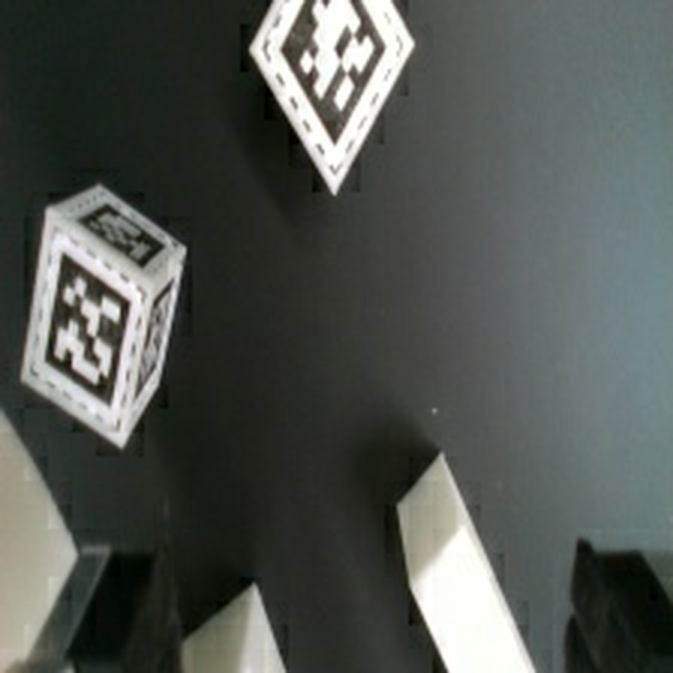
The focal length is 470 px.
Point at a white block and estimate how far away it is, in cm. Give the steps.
Position in the image: (458, 596)
Edges: (413, 594), (487, 562)
Size in pixels = √((487 - 413)² + (594 - 562)²) = 81 px
True size ≈ 2.4 cm
Depth = focal length · true size / size in pixels = 470 · 2.4 / 81 = 13.9 cm
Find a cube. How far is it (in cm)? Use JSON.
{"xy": [109, 277], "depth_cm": 13.3}
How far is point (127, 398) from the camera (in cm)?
13.8
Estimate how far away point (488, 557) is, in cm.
18.2
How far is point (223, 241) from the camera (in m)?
0.162
